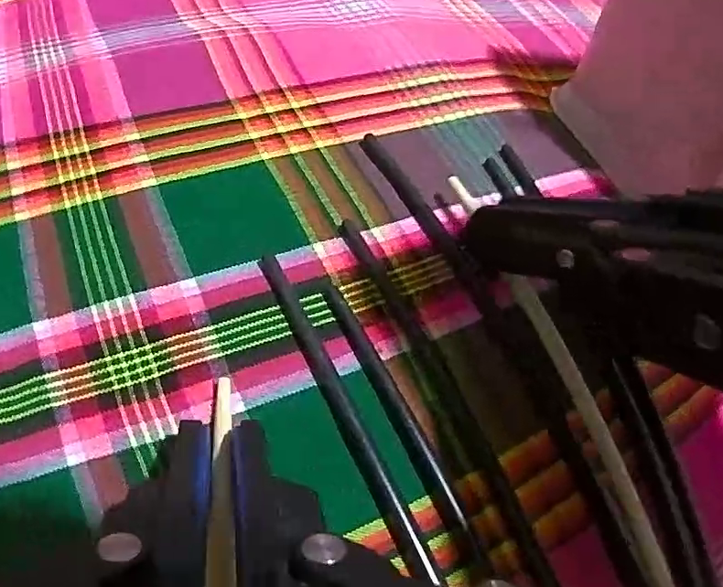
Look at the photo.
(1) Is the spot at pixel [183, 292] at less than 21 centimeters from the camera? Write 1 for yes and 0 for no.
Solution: 1
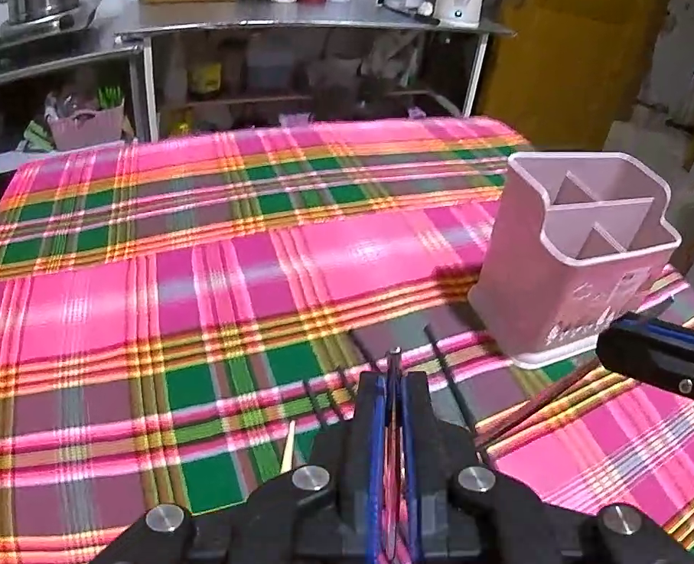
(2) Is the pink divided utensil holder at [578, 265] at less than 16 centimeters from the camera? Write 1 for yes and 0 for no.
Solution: 0
